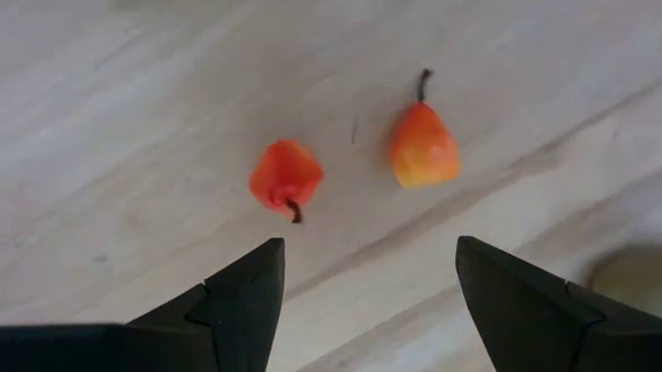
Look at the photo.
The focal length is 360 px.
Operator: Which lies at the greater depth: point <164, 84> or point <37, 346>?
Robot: Point <164, 84>
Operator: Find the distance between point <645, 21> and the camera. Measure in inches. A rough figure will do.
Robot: 6 inches
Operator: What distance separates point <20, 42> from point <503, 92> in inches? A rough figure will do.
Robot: 8 inches
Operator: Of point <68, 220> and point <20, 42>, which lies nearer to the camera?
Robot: Point <20, 42>
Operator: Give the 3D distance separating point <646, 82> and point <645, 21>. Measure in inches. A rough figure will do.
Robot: 1 inch
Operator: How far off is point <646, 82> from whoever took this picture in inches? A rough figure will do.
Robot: 7 inches
